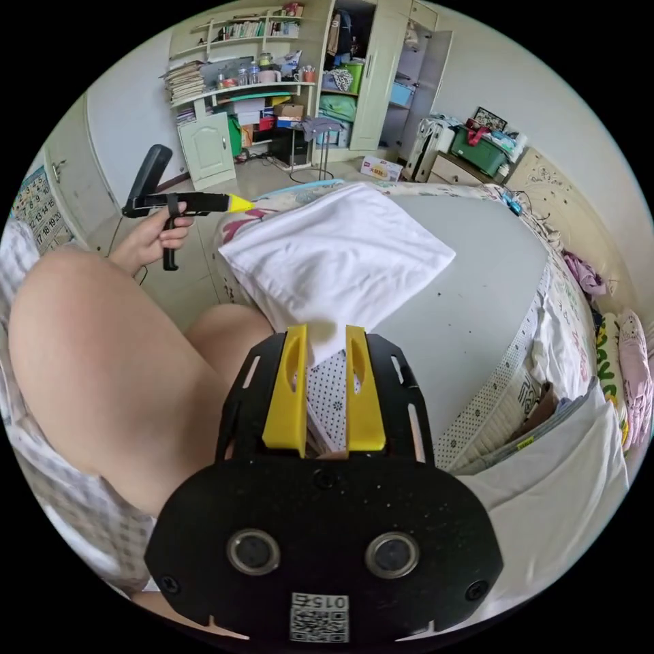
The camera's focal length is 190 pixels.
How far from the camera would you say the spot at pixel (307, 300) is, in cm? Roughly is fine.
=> approximately 28cm
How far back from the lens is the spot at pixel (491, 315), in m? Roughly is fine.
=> approximately 0.30m
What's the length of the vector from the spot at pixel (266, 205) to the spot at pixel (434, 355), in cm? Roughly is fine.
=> approximately 47cm
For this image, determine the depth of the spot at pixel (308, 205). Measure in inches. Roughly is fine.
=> approximately 14in
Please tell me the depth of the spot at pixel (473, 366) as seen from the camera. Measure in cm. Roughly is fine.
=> approximately 26cm
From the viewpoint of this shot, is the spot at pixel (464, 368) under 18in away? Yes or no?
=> yes
